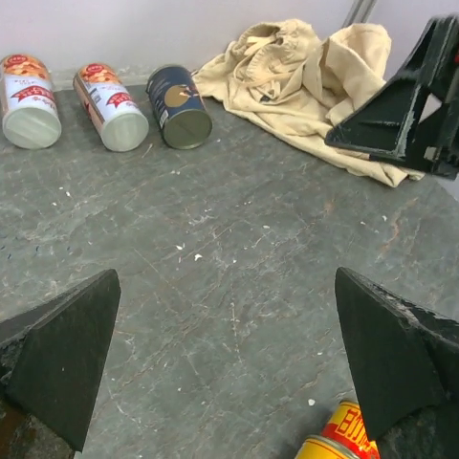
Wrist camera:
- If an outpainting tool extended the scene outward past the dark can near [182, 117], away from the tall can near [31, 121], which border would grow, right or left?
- right
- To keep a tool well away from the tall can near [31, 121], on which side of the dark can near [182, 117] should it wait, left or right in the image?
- right
